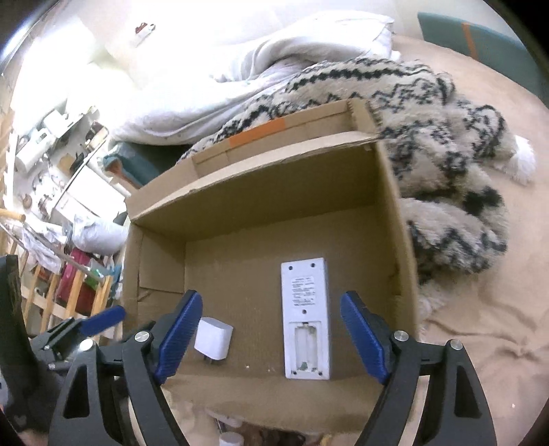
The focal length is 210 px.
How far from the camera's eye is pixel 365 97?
25.5cm

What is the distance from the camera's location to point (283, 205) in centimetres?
20.8

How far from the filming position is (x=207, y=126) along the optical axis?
0.463 metres

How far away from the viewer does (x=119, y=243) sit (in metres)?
1.600

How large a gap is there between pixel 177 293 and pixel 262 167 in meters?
0.226

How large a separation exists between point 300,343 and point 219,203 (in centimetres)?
15.7

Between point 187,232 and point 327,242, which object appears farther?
point 187,232

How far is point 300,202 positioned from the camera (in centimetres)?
20.4

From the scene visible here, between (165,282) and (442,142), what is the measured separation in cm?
37.8

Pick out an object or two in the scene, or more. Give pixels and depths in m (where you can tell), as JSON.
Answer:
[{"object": "white remote", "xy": [307, 318], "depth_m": 0.186}, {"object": "zigzag-patterned blanket", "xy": [446, 137]}]

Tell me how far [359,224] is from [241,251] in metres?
0.144

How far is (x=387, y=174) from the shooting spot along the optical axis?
108 mm

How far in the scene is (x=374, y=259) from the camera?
0.625ft

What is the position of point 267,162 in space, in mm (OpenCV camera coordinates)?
(-4, -56, 148)

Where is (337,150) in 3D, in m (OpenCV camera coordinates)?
(0.043, -0.059, 0.129)

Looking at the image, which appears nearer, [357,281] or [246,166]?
[246,166]

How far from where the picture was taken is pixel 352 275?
19.7 cm

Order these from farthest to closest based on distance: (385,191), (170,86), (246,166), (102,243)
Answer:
(102,243) > (170,86) > (246,166) > (385,191)
